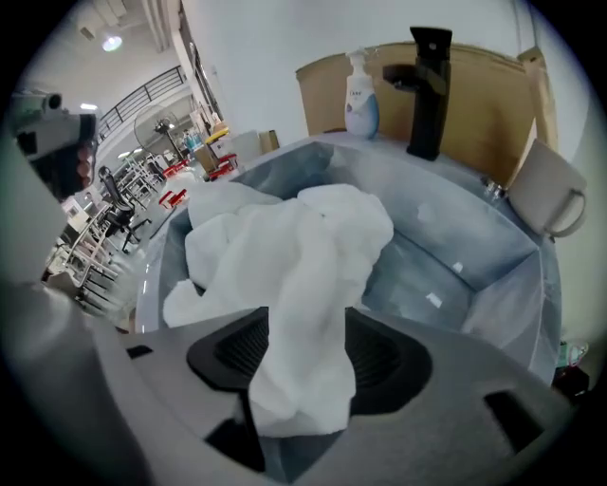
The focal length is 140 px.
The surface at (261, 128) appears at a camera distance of 33in.
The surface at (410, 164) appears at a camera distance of 6in.
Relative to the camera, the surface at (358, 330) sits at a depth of 3in.
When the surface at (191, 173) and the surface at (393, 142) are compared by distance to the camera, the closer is the surface at (393, 142).
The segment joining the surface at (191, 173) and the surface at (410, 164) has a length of 55in.
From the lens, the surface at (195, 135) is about 133in away.
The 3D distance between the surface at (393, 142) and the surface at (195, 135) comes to 230in.
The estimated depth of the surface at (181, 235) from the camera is 9in.
